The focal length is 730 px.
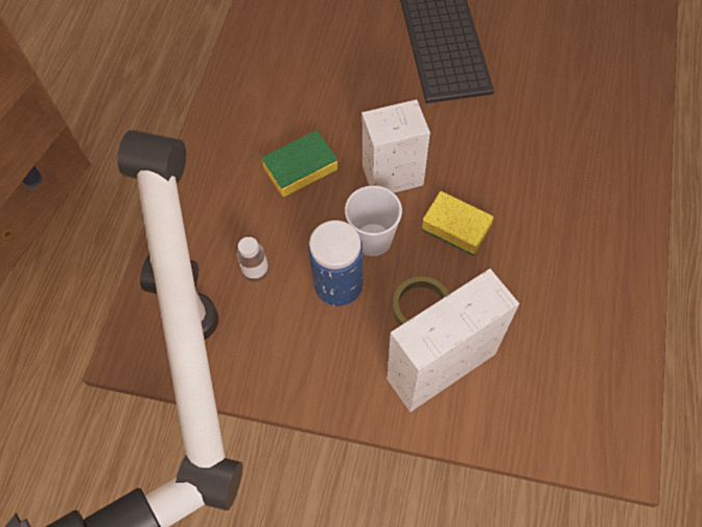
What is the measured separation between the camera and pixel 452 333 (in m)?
0.954

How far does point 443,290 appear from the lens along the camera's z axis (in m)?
1.180

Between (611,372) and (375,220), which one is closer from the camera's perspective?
(611,372)

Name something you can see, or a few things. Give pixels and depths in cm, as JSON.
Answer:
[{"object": "keyboard", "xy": [446, 49], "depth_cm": 140.9}, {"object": "box", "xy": [449, 339], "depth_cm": 95.0}, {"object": "cup", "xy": [374, 218], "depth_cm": 124.4}]

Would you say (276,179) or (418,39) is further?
(418,39)

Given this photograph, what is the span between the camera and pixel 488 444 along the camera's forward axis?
43.08 inches

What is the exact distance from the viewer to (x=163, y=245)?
86.6 cm

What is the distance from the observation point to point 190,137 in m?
1.351

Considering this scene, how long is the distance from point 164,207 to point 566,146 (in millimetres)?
777

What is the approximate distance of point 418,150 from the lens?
119.1 cm

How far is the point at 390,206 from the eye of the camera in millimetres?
1198

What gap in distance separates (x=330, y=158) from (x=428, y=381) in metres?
0.460

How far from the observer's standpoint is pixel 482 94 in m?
1.373

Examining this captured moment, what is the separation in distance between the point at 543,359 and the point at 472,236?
22.7 centimetres

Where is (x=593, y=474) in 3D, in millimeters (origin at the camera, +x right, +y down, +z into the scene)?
(357, 310, 1072)

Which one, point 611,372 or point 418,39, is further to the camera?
point 418,39

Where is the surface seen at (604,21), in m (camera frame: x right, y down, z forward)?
(0.506, -0.483, 1.456)

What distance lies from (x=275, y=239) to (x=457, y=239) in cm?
30.8
